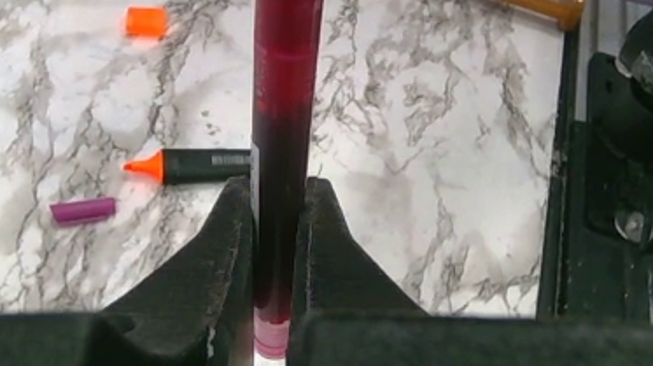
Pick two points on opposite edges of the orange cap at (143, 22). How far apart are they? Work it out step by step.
Actual size ≈ 3.6 cm
Edge pixels: (123, 22), (167, 22)
Apparent size = 167 − 123 = 44 px
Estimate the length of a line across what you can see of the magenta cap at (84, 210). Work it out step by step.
Actual size ≈ 3.9 cm
Edge pixels: (53, 215), (114, 207)
Apparent size = √((114 − 53)² + (215 − 207)²) = 62 px
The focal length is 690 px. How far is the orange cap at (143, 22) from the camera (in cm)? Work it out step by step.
Depth = focal length × actual size ÷ apparent size = 690 × 3.6 ÷ 44 = 56.5 cm
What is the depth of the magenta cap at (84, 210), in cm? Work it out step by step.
Depth = focal length × actual size ÷ apparent size = 690 × 3.9 ÷ 62 = 43.4 cm
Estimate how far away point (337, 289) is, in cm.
8.7
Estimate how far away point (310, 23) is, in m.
0.100
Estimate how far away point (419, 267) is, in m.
0.480
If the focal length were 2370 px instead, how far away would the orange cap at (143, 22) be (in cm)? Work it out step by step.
Depth = focal length × actual size ÷ apparent size = 2370 × 3.6 ÷ 44 = 193.9 cm
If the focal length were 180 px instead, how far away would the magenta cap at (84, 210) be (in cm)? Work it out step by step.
Depth = focal length × actual size ÷ apparent size = 180 × 3.9 ÷ 62 = 11.3 cm
